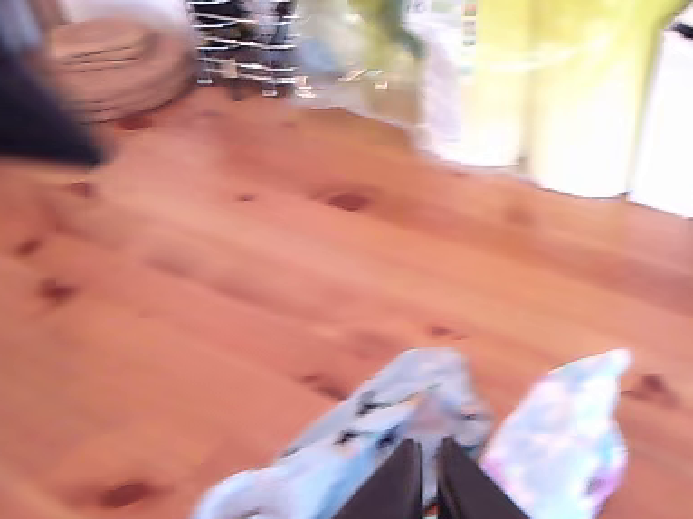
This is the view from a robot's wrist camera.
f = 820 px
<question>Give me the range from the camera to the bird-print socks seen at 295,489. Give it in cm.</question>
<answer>39.5 centimetres.</answer>
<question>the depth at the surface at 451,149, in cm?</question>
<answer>Estimated at 74.1 centimetres.</answer>
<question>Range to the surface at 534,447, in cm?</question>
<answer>41.2 centimetres.</answer>
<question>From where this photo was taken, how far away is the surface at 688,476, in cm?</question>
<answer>Close to 44.1 centimetres.</answer>
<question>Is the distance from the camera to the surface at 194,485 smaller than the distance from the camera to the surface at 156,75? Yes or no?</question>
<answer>yes</answer>
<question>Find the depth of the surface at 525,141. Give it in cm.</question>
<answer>That's 72.3 centimetres.</answer>
